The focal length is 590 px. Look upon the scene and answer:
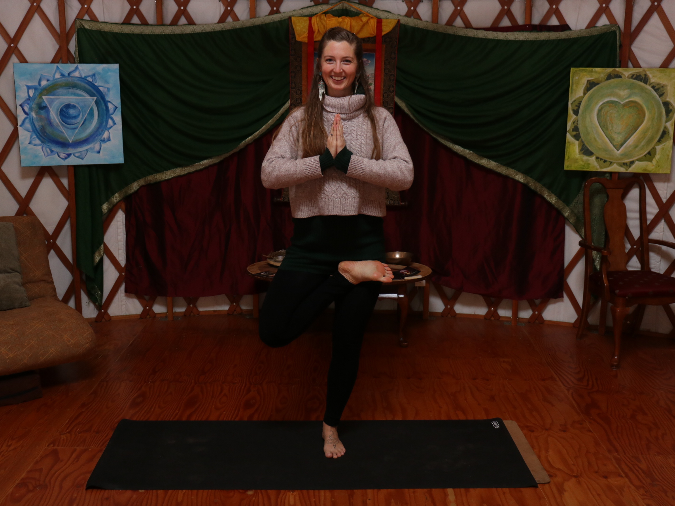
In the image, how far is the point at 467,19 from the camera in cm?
335

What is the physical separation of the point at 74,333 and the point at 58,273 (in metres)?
1.07

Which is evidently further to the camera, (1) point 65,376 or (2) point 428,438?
(1) point 65,376

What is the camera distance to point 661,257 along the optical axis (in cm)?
333

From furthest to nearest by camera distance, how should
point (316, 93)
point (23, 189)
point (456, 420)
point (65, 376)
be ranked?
1. point (23, 189)
2. point (65, 376)
3. point (456, 420)
4. point (316, 93)

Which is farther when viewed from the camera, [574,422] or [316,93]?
[574,422]

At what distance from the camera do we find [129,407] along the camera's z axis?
232cm

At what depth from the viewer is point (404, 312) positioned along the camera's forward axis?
121 inches

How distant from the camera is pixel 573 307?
349cm

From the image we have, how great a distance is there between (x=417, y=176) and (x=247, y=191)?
1.00 m

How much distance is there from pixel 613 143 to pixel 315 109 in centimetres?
213

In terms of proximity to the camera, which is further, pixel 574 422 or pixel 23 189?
pixel 23 189

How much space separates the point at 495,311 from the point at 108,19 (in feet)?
9.13

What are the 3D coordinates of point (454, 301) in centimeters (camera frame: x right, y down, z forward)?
(71, 29, 360)

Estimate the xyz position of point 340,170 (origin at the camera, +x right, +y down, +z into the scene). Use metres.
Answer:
(0.01, -0.24, 1.73)

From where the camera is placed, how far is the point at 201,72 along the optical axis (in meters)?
3.30

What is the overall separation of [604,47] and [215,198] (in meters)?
2.30

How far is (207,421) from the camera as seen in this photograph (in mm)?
2199

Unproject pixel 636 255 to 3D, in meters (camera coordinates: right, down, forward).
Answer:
(1.67, 0.01, 3.37)

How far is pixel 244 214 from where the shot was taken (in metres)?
3.47

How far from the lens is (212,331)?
3302mm

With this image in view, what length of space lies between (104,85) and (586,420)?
2856 millimetres

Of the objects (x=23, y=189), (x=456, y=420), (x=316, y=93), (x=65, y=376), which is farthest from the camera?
(x=23, y=189)
